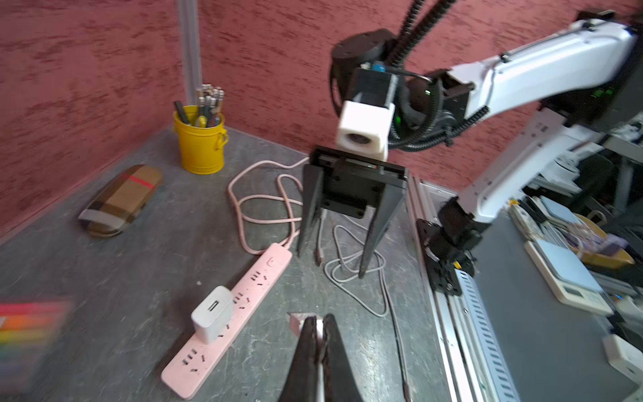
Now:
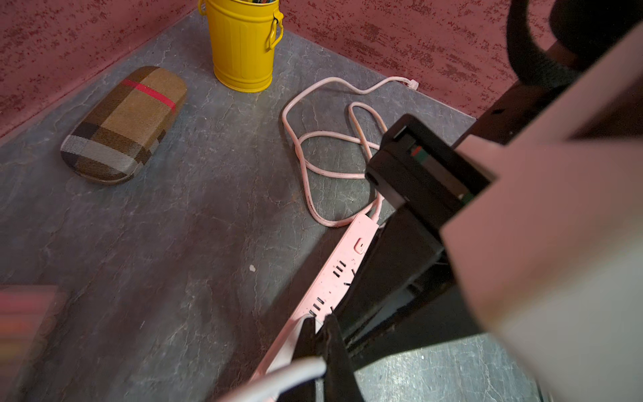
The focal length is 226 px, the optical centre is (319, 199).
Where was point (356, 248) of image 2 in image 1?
[268, 263]
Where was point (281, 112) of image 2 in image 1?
[227, 185]
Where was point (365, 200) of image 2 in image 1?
[284, 236]
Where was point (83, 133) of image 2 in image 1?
[94, 207]
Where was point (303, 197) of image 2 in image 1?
[238, 237]
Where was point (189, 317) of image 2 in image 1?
[153, 314]
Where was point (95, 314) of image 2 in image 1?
[92, 314]
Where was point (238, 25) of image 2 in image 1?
[197, 139]
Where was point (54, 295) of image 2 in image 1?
[67, 304]
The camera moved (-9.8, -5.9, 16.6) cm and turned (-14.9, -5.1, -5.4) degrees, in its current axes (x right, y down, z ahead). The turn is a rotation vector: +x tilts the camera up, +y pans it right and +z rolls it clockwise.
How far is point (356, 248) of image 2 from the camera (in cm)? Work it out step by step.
Same point in image 1: (268, 263)
Lens distortion: small
Corrected for the turn = (268, 263) rotated by (14.9, 5.1, 5.4) degrees = (287, 198)
Shift in x = 287 - 356 = -69 px
Pixels from centre = 287 - 319 = -32 px
Depth = (focal length * move right - pixels from centre * move ahead) / shift = (226 * (-9.8) - (-32) * 16.6) / (-69) = (-2214.8 - (-531.2)) / (-69) = -1683.6 / (-69) = 24.4 cm
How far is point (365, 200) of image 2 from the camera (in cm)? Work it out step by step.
Same point in image 1: (284, 236)
Lens distortion: small
Corrected for the turn = (284, 236) rotated by (14.9, 5.1, 5.4) degrees = (304, 174)
Shift in x = 304 - 365 = -61 px
Pixels from centre = 304 - 319 = -15 px
Depth = (focal length * move right - pixels from centre * move ahead) / shift = (226 * (-9.8) - (-15) * 16.6) / (-61) = (-2214.8 - (-249)) / (-61) = -1965.8 / (-61) = 32.2 cm
